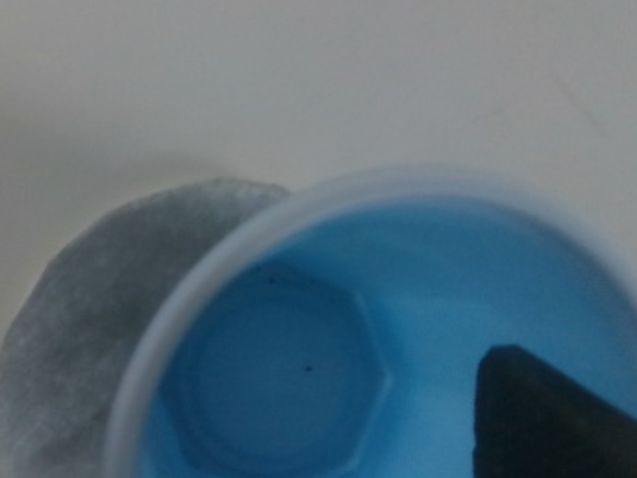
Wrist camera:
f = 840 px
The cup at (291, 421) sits 7 centimetres from the gripper's fingertips.
